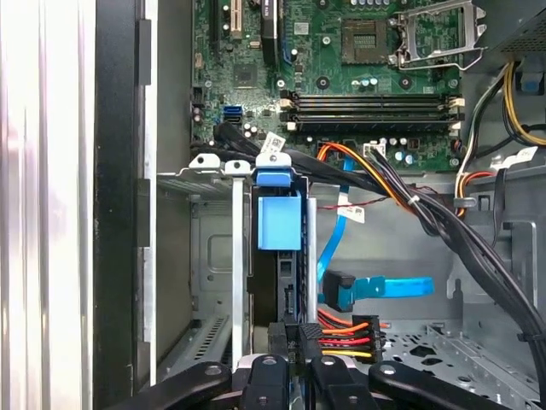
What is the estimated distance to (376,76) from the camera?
12.15 inches

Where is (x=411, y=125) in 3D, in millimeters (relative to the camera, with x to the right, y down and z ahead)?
(119, -70, 286)

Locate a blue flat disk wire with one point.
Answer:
(384, 288)

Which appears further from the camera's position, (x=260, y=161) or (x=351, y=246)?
(x=351, y=246)

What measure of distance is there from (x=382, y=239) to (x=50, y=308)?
333mm

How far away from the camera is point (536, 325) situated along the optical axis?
18.8 centimetres

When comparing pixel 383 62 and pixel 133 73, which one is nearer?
pixel 133 73

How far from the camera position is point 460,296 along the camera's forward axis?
0.868ft

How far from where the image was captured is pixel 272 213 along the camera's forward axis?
16.7cm

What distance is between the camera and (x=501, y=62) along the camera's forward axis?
29.6 centimetres

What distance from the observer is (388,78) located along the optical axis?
0.308 metres

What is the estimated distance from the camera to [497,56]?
11.23 inches

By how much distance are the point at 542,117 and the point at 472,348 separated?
8.75 inches

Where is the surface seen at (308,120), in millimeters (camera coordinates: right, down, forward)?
(33, -77, 295)

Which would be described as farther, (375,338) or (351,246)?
(351,246)

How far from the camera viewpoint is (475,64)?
300 millimetres

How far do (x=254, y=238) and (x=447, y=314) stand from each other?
246 mm

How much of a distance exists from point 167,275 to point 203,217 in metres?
0.090
